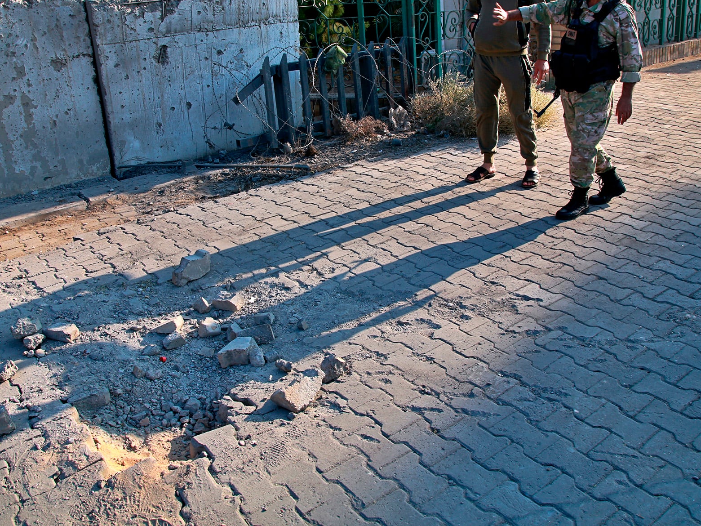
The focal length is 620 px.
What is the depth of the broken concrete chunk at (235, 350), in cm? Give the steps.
Endpoints: (219, 364), (256, 342)
Physical span ≈ 21.4 cm
Span in the image = √((256 - 219)² + (364 - 342)²) = 43 px
Depth = focal length × physical span / span in the image = 620 × 21.4 / 43 = 308.6 cm
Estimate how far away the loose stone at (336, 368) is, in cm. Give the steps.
Endpoints: (328, 353), (328, 382)
Physical span ≈ 14.1 cm
Span in the image = 382 - 353 = 29 px
Depth = focal length × physical span / span in the image = 620 × 14.1 / 29 = 301.4 cm
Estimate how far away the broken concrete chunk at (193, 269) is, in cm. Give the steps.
Endpoints: (171, 278), (210, 258)
Physical span ≈ 28.7 cm
Span in the image = √((210 - 171)² + (278 - 258)²) = 44 px
Depth = focal length × physical span / span in the image = 620 × 28.7 / 44 = 404.4 cm
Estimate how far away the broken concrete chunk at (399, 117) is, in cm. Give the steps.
Endpoints: (398, 105), (398, 132)
Physical span ≈ 31.2 cm
Span in the image = 132 - 105 = 27 px
Depth = focal length × physical span / span in the image = 620 × 31.2 / 27 = 716.4 cm
